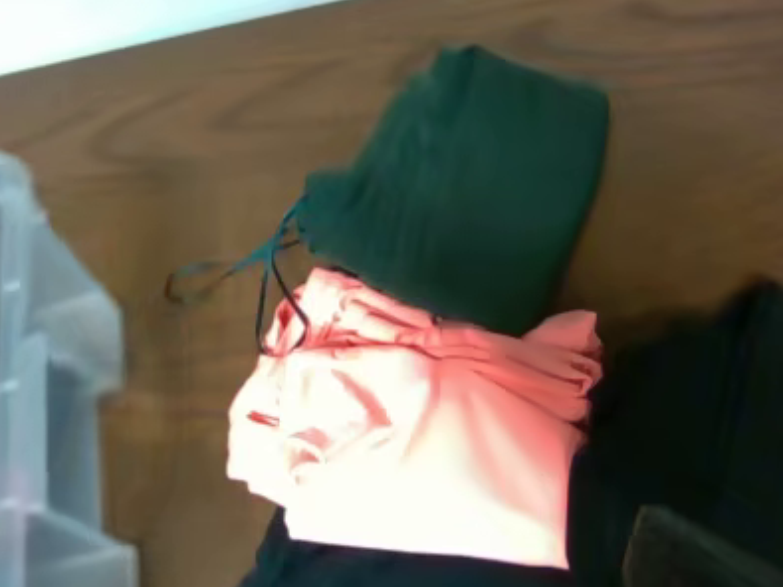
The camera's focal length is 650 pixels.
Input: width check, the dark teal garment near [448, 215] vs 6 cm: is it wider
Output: Yes
